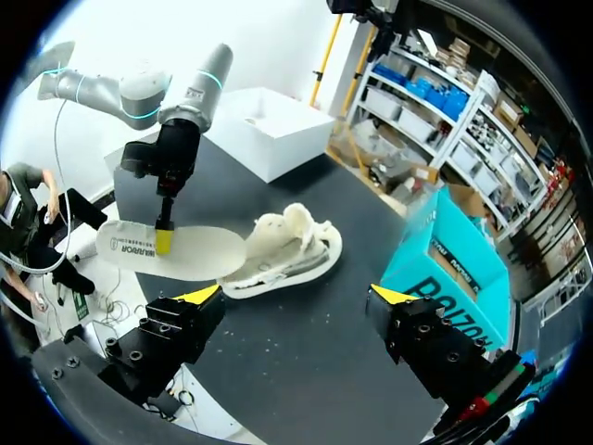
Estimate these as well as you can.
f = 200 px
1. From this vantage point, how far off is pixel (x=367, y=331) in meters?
around 0.333m
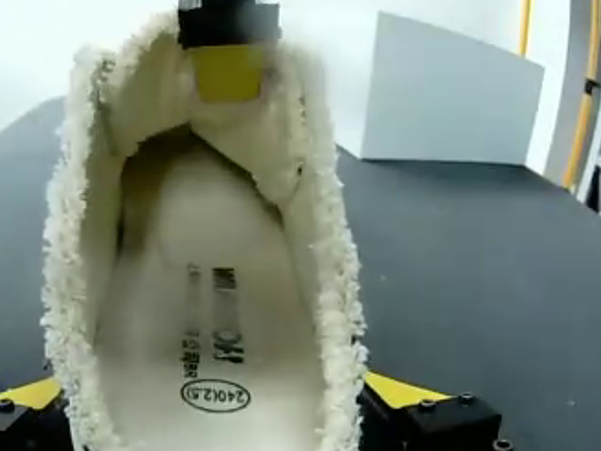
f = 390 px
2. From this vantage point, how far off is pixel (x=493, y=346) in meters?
around 0.160m
